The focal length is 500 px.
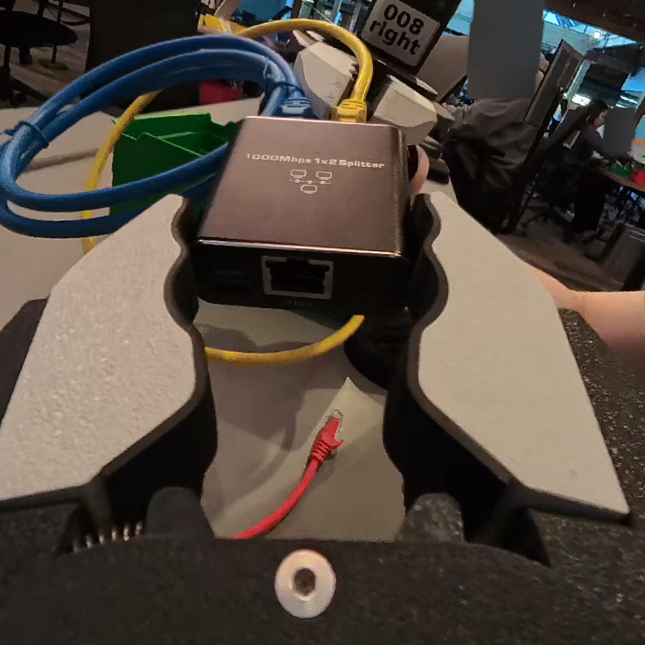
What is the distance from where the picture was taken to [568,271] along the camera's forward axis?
3.777m

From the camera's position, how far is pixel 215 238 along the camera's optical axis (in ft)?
0.363

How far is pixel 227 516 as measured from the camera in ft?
0.905

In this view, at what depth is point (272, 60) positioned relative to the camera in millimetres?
173

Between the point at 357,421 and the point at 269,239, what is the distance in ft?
0.916

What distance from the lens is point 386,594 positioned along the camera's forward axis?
0.055m

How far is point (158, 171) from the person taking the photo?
0.454 meters

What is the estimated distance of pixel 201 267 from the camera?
115 mm

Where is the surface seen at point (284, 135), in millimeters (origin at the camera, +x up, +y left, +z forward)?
(54, 11, 134)

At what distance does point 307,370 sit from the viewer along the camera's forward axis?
1.325ft

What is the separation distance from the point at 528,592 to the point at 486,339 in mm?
39

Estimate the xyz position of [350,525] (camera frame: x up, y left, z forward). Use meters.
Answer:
(-0.105, -0.014, 0.298)

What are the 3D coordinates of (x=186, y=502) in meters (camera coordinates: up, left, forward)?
(-0.020, 0.016, 0.064)

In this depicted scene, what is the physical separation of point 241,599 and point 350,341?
387 millimetres

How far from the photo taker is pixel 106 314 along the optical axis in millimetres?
87
